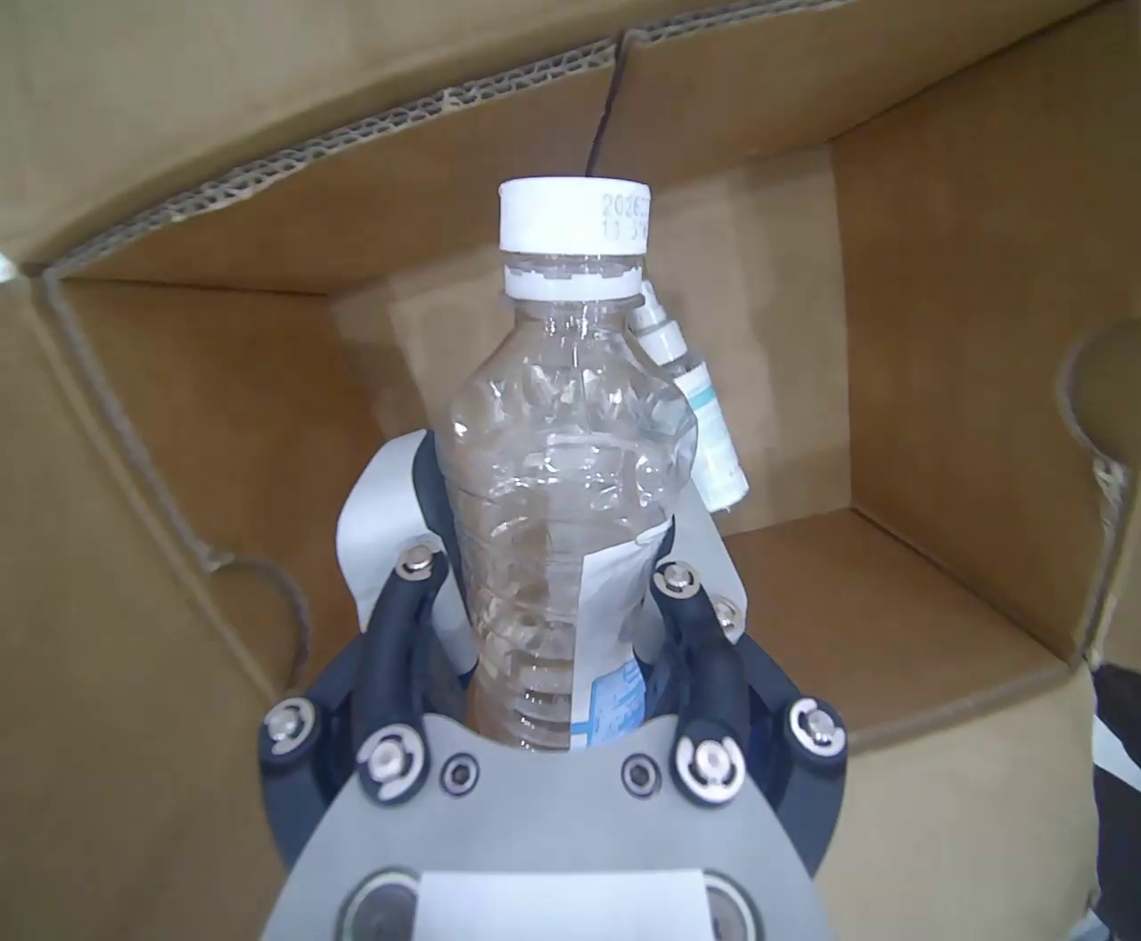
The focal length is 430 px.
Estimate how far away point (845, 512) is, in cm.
28.4
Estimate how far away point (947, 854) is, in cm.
13.7
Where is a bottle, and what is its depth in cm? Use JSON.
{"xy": [564, 445], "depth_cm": 8.9}
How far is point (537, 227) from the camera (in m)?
0.083
